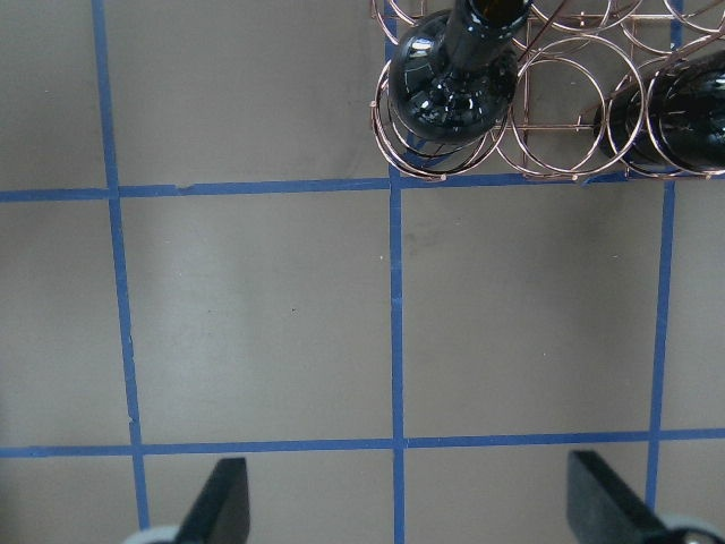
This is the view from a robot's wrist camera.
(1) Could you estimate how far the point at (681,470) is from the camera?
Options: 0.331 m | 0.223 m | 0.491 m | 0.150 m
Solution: 0.491 m
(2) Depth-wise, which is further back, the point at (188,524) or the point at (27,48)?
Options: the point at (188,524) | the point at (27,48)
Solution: the point at (27,48)
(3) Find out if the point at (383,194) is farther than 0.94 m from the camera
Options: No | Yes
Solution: No
